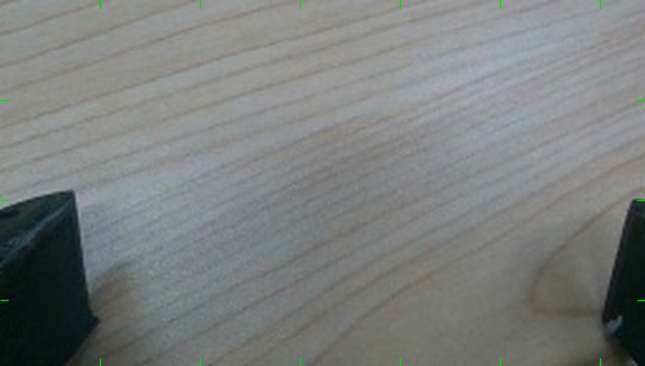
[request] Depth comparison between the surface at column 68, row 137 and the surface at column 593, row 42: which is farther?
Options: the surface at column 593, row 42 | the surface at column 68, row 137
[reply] the surface at column 593, row 42
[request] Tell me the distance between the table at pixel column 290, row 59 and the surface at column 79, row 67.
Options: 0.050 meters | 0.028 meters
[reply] 0.050 meters
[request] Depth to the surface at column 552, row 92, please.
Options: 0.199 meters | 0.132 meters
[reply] 0.132 meters
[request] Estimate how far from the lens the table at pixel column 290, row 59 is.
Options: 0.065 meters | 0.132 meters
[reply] 0.132 meters
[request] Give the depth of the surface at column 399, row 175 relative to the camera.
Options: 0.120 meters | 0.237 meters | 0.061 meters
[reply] 0.120 meters
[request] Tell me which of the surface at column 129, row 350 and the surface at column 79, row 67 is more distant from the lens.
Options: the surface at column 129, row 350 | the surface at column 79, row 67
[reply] the surface at column 79, row 67
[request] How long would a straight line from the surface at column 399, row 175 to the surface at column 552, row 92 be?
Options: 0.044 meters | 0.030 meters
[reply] 0.044 meters
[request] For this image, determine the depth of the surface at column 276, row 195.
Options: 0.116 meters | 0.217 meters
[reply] 0.116 meters
